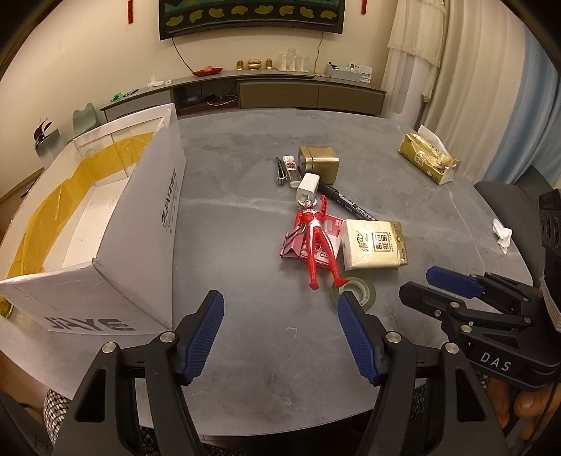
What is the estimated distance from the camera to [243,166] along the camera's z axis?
1.131 ft

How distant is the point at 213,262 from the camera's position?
0.226 metres

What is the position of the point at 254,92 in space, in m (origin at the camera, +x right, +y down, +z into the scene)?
(-0.173, -0.997, 1.232)

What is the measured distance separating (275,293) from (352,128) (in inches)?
18.93

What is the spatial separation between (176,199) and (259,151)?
18.8cm

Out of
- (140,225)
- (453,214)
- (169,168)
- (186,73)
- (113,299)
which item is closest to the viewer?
(113,299)

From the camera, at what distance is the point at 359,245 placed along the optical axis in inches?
8.20

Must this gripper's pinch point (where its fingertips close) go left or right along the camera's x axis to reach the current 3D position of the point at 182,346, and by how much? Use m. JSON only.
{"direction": "left", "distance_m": 0.037}

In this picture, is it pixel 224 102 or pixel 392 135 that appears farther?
pixel 224 102

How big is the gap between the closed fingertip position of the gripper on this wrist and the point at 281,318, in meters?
0.073

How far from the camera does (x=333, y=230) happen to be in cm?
23.9

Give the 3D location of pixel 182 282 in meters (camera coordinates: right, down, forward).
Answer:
(-0.103, 0.048, 0.208)

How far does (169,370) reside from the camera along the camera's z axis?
0.182ft

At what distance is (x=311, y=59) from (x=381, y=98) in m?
0.660

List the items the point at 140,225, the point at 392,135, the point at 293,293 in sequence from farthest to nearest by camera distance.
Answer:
the point at 392,135, the point at 293,293, the point at 140,225

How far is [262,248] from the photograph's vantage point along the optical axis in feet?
0.788

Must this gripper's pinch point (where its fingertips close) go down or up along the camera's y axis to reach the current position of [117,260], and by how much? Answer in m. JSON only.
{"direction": "up", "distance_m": 0.020}

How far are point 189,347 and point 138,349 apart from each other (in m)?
0.026

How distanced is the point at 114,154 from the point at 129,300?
329mm

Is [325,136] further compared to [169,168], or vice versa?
[325,136]

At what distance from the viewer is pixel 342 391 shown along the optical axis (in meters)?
0.146

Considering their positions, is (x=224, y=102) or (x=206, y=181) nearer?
(x=206, y=181)

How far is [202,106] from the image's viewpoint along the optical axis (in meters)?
1.285

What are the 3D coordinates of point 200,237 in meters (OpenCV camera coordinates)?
(-0.094, 0.001, 0.247)

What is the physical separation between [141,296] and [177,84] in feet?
5.113

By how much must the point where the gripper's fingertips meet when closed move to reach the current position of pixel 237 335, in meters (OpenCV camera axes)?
(-0.038, 0.054, 0.048)

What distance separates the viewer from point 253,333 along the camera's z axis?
0.181 metres
